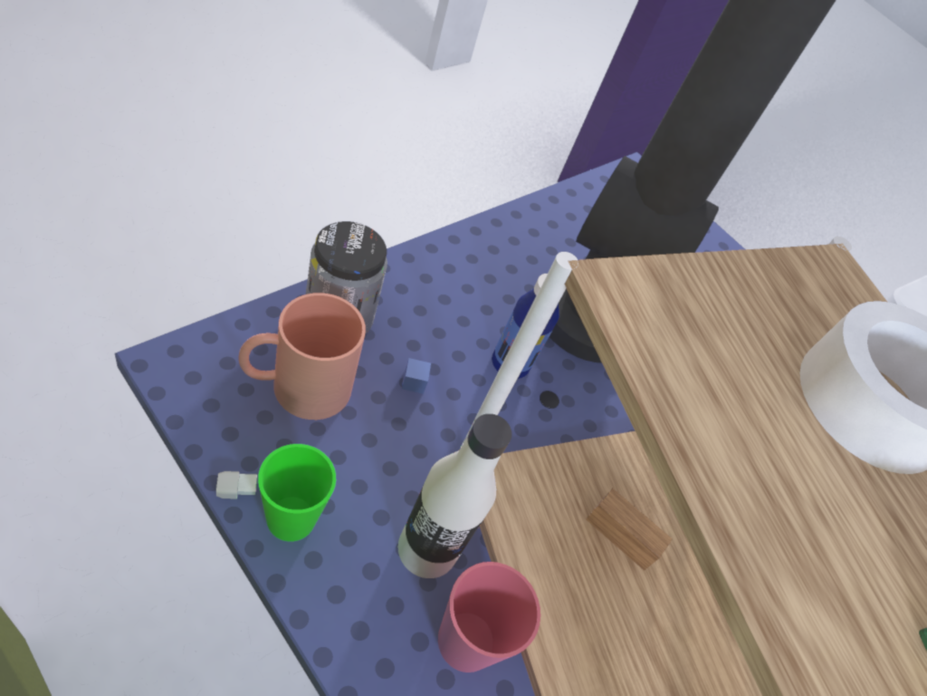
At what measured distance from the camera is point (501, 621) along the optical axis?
0.667 m

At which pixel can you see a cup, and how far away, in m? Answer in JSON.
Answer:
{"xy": [295, 489], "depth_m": 0.707}

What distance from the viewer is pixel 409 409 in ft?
2.671

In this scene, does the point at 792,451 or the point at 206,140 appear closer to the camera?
the point at 792,451

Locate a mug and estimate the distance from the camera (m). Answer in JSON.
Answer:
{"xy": [314, 336], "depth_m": 0.791}

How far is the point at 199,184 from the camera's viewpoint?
5.967 ft

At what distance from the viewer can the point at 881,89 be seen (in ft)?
10.273

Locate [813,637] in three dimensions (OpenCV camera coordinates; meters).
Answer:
(0.192, 0.159, 0.403)

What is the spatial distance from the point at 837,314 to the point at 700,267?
0.384 ft

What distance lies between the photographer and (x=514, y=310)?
814 millimetres

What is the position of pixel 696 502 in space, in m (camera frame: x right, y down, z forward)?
(0.139, 0.092, 0.437)

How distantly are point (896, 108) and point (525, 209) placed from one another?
274.8 centimetres

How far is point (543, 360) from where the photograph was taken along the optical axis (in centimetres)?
90.5

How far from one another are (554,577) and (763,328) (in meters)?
0.326

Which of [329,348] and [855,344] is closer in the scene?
[855,344]

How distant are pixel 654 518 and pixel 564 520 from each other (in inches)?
4.12

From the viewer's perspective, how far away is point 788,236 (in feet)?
7.597

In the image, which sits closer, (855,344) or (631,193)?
(855,344)

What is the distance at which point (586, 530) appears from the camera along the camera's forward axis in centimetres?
76.0
